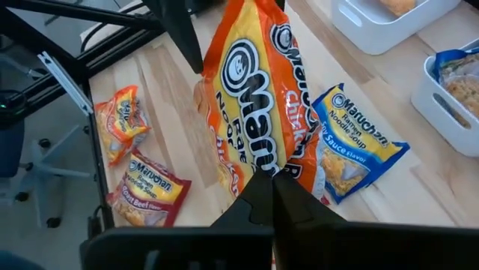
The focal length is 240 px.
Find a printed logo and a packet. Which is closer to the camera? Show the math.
Printed logo: pixel (245, 79), depth ~ 11.1 cm
Packet: pixel (147, 198), depth ~ 39.6 cm
Compare the depths: 11.1 < 39.6
Answer: printed logo
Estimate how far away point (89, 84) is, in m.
0.600
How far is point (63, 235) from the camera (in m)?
1.459
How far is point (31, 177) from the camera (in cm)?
155.9
